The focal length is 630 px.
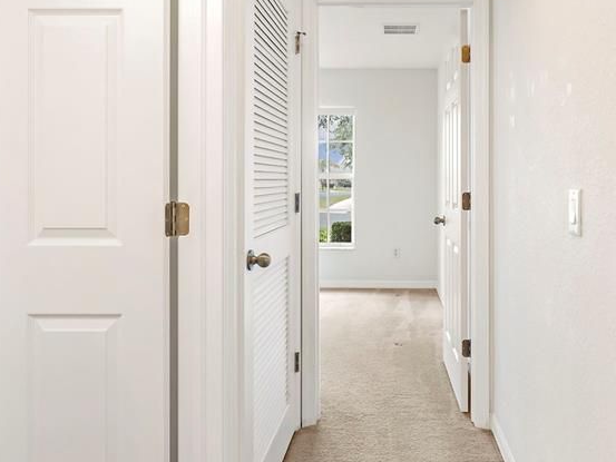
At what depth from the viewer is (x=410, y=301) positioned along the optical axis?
6212mm

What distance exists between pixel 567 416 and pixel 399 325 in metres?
3.53

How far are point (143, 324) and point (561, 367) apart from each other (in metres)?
1.10

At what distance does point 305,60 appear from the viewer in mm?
2879

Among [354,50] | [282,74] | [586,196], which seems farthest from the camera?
[354,50]

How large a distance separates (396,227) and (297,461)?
446cm

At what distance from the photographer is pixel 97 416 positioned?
1678mm

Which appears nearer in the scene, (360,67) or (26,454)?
(26,454)

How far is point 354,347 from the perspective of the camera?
4489mm

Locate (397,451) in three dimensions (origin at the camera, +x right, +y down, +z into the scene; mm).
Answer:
(384, 930, 2723)

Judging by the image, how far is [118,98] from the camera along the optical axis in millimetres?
1600

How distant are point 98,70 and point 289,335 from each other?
4.93ft

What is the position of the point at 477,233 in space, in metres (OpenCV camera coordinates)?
(0.78, 0.01, 2.85)

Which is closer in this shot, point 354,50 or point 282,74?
point 282,74

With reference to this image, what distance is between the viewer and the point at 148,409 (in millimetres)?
1657

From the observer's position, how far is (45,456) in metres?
1.71

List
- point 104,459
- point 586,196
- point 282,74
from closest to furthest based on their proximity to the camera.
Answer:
point 586,196 < point 104,459 < point 282,74

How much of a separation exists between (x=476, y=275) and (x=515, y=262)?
538 millimetres

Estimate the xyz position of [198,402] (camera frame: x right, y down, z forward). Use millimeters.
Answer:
(-267, 428, 1672)

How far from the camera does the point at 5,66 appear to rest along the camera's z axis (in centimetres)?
162

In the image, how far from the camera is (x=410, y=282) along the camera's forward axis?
6923 millimetres

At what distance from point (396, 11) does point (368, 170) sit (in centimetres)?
258
